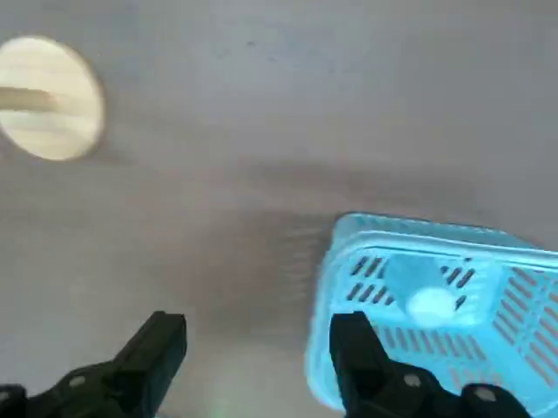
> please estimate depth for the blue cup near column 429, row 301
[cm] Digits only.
38.1
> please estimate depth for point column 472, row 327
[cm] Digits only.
47.5
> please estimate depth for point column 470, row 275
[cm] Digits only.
45.7
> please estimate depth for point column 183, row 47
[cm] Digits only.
40.1
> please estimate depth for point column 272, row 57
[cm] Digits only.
39.6
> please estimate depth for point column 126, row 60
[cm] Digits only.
41.0
